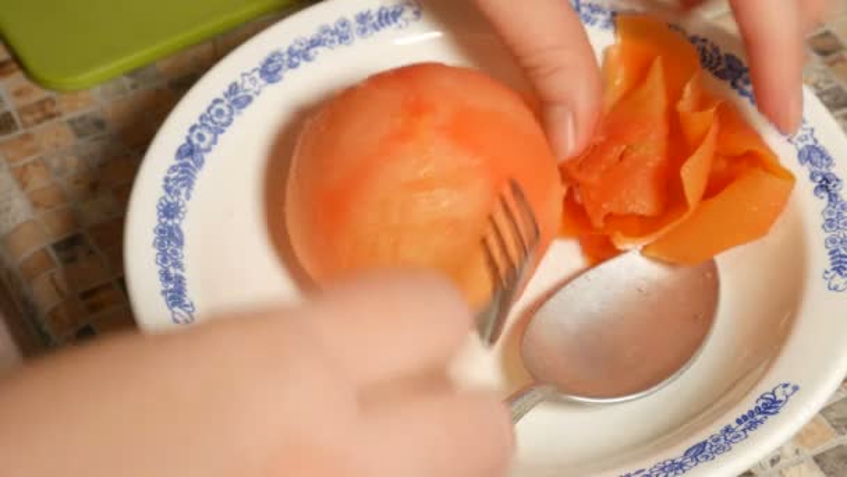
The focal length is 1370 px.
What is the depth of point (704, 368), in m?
0.42
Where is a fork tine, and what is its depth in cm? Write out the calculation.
Pixel: (504, 253)
Opposite edges: (500, 200), (510, 286)
Span in pixels = √((510 − 500)² + (286 − 200)²) = 87 px
True span ≈ 2.6 cm
Depth = focal length × true span / span in pixels = 1370 × 2.6 / 87 = 40.9 cm
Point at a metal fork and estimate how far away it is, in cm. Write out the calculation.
Pixel: (507, 257)
Opposite edges: (491, 345), (518, 184)
Span in pixels = √((518 − 491)² + (345 − 184)²) = 163 px
True span ≈ 4.9 cm
Depth = focal length × true span / span in pixels = 1370 × 4.9 / 163 = 41.2 cm
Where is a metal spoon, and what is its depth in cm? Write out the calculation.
Pixel: (617, 332)
Opposite edges: (509, 399), (718, 279)
Span in pixels = √((718 − 509)² + (399 − 279)²) = 241 px
True span ≈ 7.5 cm
Depth = focal length × true span / span in pixels = 1370 × 7.5 / 241 = 42.6 cm
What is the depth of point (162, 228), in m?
0.42
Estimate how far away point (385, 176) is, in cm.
40.8
